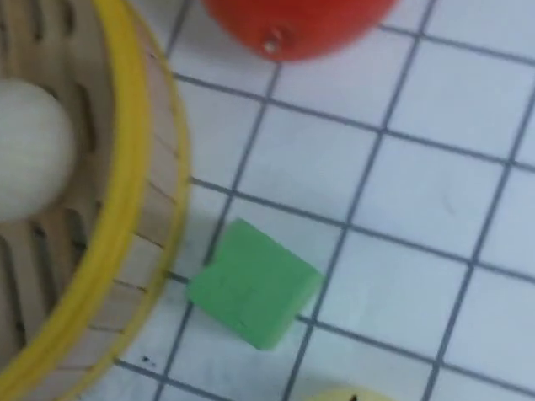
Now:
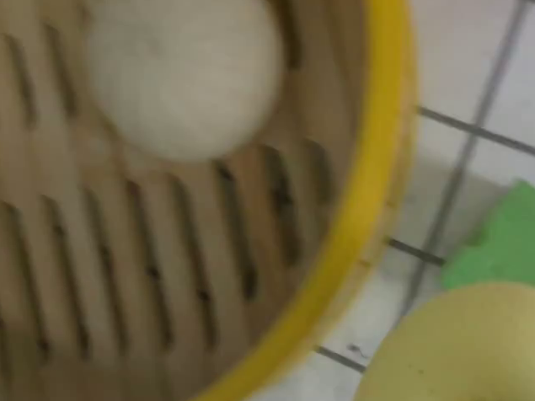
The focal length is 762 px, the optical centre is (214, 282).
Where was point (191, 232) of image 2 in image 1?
[9, 275]
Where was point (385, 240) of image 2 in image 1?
[166, 274]
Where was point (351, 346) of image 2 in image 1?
[143, 358]
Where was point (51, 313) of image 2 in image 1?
out of view
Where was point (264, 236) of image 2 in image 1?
[62, 272]
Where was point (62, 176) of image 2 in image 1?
out of view
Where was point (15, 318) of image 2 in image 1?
out of view
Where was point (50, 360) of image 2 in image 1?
out of view
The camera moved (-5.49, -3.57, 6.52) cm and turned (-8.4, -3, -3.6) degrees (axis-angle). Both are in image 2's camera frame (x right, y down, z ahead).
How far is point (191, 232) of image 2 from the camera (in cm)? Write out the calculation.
Same point in image 1: (9, 275)
Lens distortion: small
Corrected for the turn = (9, 275) rotated by (8.4, 3, 3.6) degrees = (53, 151)
Shift in x = 53 - 191 = -138 px
Pixels from centre = 53 - 214 = -161 px
Depth = (focal length * move right - pixels from centre * move ahead) / shift = (762 * (-5.49) - (-161) * 6.52) / (-138) = (-4183.38 - (-1049.72)) / (-138) = -3133.66 / (-138) = 22.7 cm
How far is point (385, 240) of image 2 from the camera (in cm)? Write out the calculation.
Same point in image 1: (166, 274)
Lens distortion: small
Corrected for the turn = (166, 274) rotated by (8.4, 3, 3.6) degrees = (210, 160)
Shift in x = 210 - 385 = -175 px
Pixels from centre = 210 - 214 = -4 px
Depth = (focal length * move right - pixels from centre * move ahead) / shift = (762 * (-5.49) - (-4) * 6.52) / (-175) = (-4183.38 - (-26.08)) / (-175) = -4157.3 / (-175) = 23.8 cm
